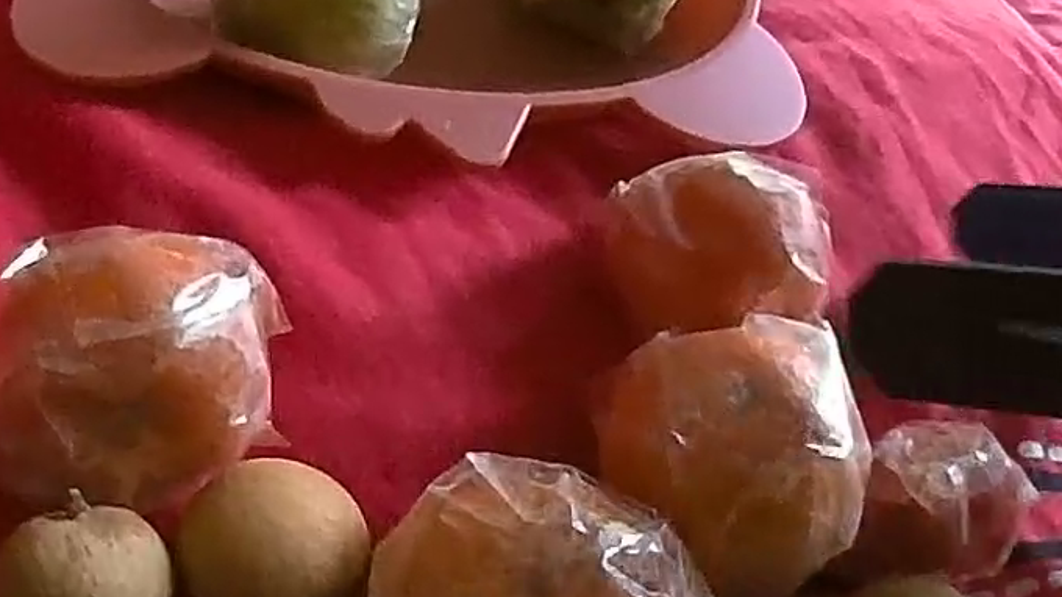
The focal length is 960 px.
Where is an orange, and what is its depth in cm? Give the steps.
Location: (736, 432)
Endpoints: (656, 337), (846, 547)
Apparent size = sqrt((846 - 656)^2 + (547 - 337)^2) = 283 px
Physical size ≈ 4.1 cm
Depth = focal length * physical size / apparent size = 960 * 4.1 / 283 = 13.9 cm
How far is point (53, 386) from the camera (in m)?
0.106
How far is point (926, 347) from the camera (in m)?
0.116
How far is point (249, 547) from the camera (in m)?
0.115
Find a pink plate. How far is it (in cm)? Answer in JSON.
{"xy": [119, 0], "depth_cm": 15.8}
